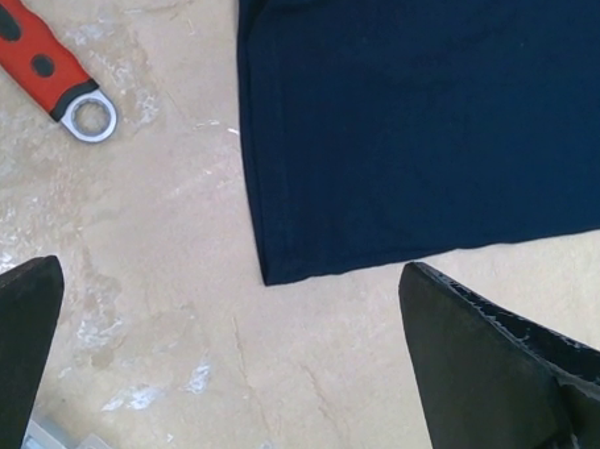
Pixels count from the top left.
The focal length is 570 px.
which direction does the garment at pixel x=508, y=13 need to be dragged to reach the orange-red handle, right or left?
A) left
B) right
A) left
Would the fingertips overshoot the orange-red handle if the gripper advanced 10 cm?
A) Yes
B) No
B) No
